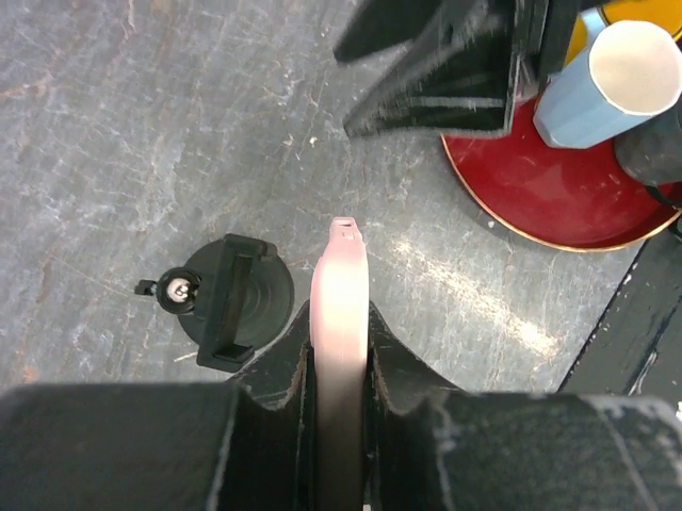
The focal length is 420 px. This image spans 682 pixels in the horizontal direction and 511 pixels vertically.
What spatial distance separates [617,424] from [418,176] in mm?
416

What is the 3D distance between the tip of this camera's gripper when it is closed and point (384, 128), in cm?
10.8

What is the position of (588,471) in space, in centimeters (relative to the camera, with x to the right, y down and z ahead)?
(1.8, 1.6, 3.0)

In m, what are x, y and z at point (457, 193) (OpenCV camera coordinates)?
(0.115, -0.066, 0.435)

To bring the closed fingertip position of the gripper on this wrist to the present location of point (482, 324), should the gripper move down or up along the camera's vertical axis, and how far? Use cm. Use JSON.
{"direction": "down", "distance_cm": 5.0}

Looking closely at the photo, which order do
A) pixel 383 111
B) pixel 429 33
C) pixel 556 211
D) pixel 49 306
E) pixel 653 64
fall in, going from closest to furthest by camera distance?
pixel 429 33 < pixel 383 111 < pixel 653 64 < pixel 49 306 < pixel 556 211

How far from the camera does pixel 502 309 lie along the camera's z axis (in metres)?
0.43

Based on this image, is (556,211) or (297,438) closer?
(297,438)

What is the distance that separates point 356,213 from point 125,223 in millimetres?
228

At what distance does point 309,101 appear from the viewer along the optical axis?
432mm

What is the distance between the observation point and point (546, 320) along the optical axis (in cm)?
42.9

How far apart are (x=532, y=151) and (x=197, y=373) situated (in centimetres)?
40.8

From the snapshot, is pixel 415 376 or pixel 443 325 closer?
pixel 415 376

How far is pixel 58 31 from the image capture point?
419 mm

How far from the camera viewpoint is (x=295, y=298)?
0.41 metres

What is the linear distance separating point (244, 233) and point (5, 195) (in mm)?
232

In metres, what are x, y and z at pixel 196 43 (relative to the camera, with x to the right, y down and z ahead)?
(-0.156, -0.222, 0.429)

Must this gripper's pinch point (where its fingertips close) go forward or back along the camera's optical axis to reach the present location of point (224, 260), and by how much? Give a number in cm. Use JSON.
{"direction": "forward", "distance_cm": 7.1}

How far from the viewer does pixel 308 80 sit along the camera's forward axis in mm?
434

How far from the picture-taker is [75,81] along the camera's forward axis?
16.37 inches

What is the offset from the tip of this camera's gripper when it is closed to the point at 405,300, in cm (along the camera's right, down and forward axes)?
(6.0, 2.5, 27.0)

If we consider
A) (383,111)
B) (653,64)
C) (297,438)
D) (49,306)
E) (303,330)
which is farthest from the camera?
(49,306)

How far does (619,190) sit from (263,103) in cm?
38.7

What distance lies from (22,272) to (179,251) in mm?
148

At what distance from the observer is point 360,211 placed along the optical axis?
1.395 feet

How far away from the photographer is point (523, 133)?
1.446 ft

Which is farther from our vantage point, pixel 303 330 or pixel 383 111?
pixel 383 111
